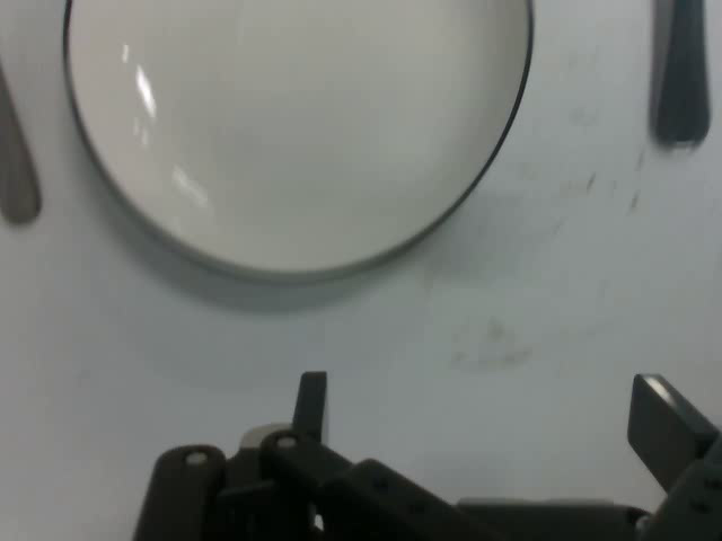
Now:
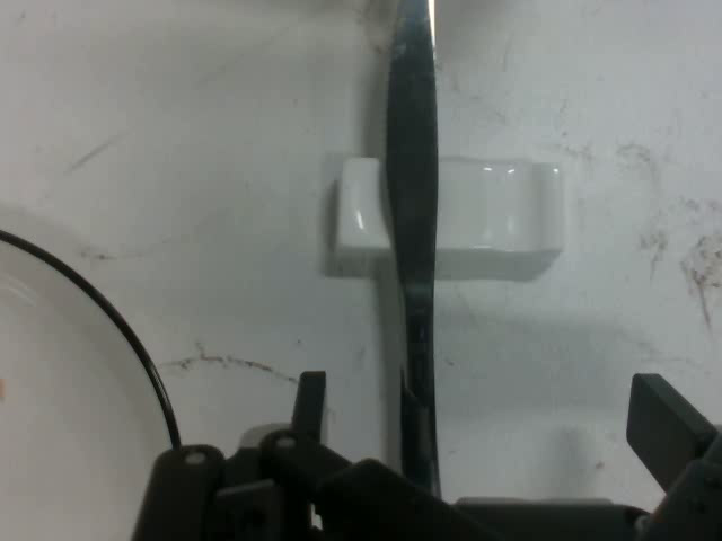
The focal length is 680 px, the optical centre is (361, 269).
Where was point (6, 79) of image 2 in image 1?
out of view
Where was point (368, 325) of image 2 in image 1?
out of view
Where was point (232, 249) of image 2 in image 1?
out of view
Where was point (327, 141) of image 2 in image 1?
out of view
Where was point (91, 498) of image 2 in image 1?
[409, 52]
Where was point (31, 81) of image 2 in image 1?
out of view
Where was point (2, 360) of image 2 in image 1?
out of view
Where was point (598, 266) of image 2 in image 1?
out of view
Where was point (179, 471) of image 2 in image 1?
on the gripper
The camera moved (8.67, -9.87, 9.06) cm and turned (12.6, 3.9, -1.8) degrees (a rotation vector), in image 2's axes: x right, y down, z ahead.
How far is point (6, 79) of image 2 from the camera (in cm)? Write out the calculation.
Match in image 1: out of view, so can't triangulate
Depth ≈ 24.8 cm
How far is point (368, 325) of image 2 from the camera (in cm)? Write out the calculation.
Match in image 1: out of view, so can't triangulate
Depth ≈ 23.1 cm
